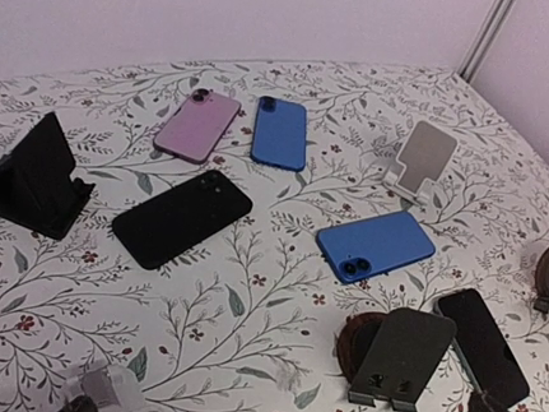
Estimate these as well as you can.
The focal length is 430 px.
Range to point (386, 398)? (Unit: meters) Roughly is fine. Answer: 0.36
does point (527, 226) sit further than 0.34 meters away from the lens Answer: yes
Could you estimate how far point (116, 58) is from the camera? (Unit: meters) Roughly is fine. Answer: 0.60
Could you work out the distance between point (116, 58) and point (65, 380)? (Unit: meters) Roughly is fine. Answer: 0.47
